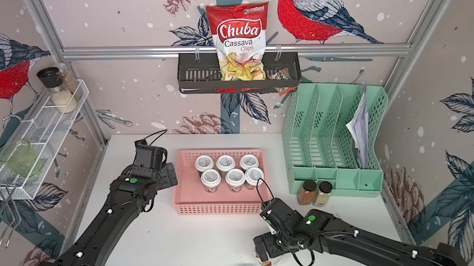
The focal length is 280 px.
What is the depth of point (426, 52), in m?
0.920
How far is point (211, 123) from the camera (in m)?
1.239
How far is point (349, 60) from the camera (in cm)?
102.5
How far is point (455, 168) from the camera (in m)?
0.802
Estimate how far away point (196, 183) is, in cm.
107.6
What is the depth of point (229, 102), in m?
1.166
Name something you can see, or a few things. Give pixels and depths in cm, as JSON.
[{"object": "orange spice bottle", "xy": [307, 195], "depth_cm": 95.9}, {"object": "papers in organizer", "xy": [358, 125], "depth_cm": 90.8}, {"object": "beige spice bottle", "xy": [321, 197], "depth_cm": 96.4}, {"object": "green plastic file organizer", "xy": [319, 146], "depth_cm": 119.8}, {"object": "red Chuba chips bag", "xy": [241, 55], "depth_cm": 85.9}]
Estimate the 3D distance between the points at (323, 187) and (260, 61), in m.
0.485
